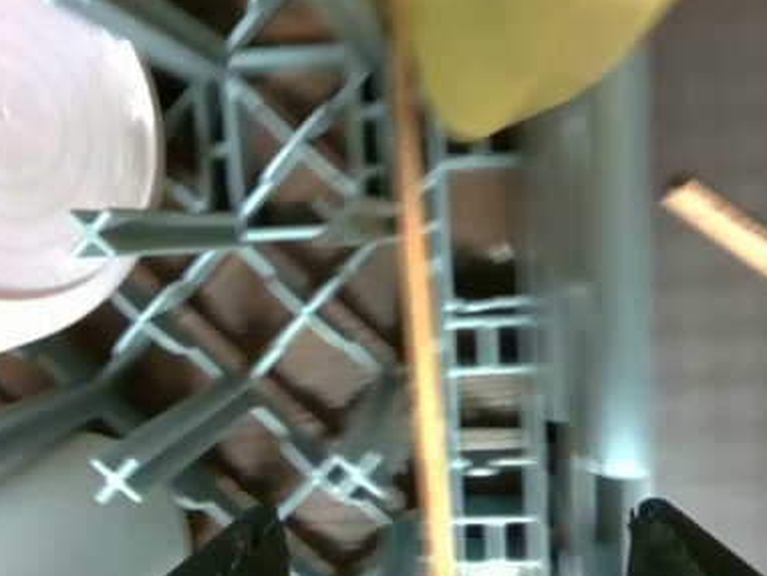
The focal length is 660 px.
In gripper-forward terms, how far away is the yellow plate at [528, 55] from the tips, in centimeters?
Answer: 4.2 cm.
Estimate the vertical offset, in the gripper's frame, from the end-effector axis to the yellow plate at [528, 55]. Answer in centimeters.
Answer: Up 6.2 cm.
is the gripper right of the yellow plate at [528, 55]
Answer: No.
